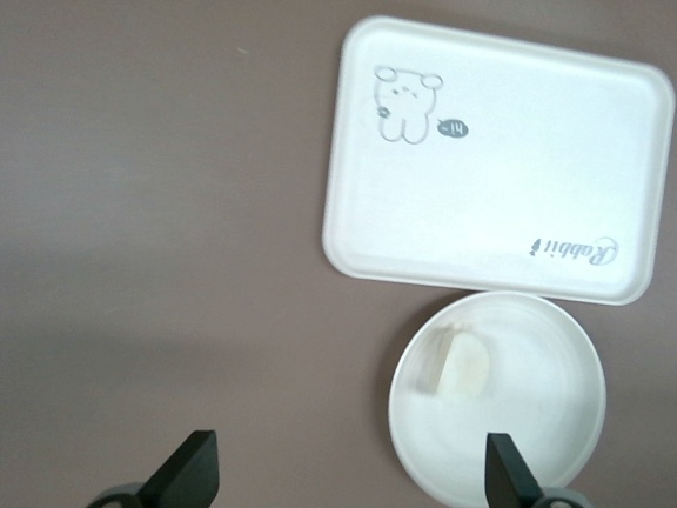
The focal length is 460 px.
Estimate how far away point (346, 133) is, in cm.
39.0
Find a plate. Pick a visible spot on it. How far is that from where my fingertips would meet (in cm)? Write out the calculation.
Where the fingertips would meet: at (351, 459), depth ≈ 16.4 cm
Plate: at (542, 396), depth ≈ 42.1 cm
Ahead = object depth - fingertip depth = 42.1 - 16.4 = 25.7 cm
Right of the fingertips ≈ 16.1 cm
Down from the fingertips ≈ 3.9 cm
Straight-line distance = sqrt(ahead^2 + right^2 + down^2) = sqrt(25.7^2 + 16.1^2 + 3.9^2) = 30.6 cm
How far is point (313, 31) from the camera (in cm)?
38.3
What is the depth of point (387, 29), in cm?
38.9
